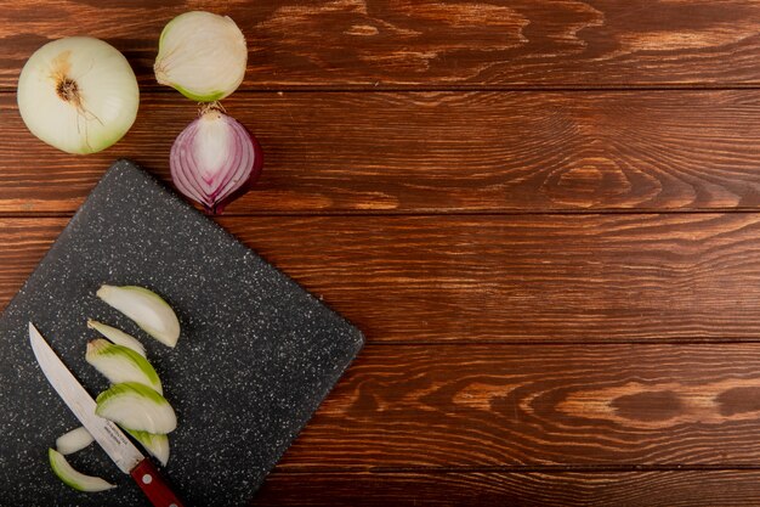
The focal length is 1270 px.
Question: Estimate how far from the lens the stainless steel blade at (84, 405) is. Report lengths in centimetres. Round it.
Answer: 87 cm.

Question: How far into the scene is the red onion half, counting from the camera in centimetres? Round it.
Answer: 86 cm.

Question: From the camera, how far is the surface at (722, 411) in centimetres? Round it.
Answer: 90 cm.

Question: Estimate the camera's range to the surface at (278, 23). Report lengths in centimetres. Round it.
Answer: 89 cm.

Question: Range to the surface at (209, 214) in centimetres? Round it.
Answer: 89 cm.

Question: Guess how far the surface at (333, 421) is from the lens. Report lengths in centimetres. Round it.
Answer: 90 cm.

